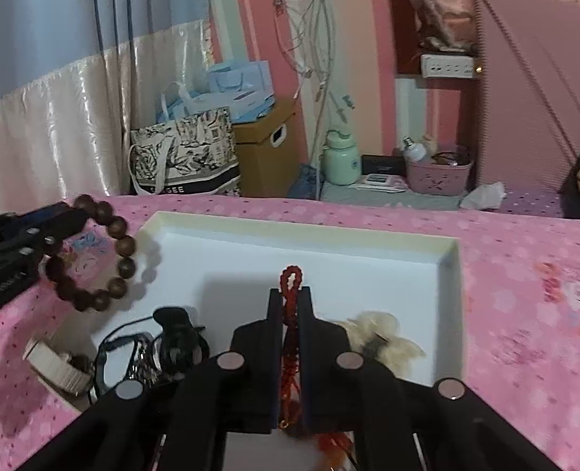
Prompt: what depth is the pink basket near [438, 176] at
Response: 84.1 cm

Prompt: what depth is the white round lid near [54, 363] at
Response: 18.5 cm

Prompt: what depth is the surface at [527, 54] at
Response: 55.6 cm

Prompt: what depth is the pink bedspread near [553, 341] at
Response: 18.7 cm

